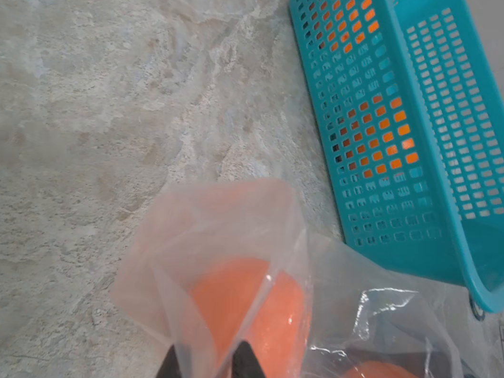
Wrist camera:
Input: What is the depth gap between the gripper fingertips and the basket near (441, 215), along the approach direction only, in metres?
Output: 0.122 metres
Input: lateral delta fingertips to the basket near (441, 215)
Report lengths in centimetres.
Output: Right by 16.0 centimetres
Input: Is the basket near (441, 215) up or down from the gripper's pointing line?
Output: Down
